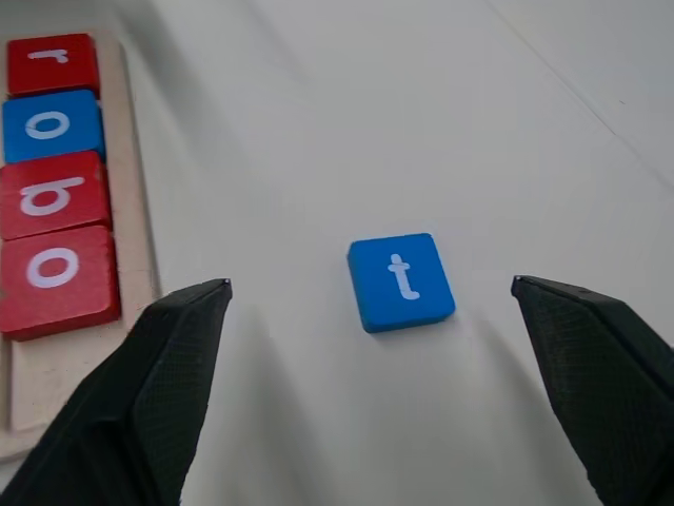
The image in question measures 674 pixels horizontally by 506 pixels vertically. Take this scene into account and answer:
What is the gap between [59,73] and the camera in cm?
15.8

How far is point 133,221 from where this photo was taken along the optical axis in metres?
0.137

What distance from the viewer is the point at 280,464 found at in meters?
0.116

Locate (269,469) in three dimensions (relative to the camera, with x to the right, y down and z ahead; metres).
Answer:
(-0.017, 0.060, 0.115)

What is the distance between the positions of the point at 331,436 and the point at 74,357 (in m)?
0.077

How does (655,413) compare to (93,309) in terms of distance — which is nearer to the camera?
(655,413)

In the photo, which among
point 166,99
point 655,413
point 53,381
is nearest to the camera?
point 655,413

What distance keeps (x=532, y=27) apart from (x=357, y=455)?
239 millimetres

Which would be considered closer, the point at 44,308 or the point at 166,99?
the point at 44,308

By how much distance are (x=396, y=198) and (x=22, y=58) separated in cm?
15.4

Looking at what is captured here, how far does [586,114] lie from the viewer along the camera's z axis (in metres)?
0.203

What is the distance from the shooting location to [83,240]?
0.411ft

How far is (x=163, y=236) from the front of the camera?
141 millimetres

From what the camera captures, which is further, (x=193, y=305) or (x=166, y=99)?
(x=166, y=99)

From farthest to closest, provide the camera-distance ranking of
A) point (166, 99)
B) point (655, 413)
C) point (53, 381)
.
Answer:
point (166, 99) → point (53, 381) → point (655, 413)

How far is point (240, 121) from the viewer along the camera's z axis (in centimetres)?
17.2

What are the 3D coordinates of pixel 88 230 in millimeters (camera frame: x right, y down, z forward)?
(-75, -7, 127)

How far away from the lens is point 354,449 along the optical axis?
0.400 feet

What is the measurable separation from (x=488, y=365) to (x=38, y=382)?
134mm

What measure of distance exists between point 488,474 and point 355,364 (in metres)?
0.050

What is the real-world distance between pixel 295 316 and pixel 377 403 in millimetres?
38

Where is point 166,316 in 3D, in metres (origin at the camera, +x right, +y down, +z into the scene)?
(-0.029, 0.011, 0.073)

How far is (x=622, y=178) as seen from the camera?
0.187 m
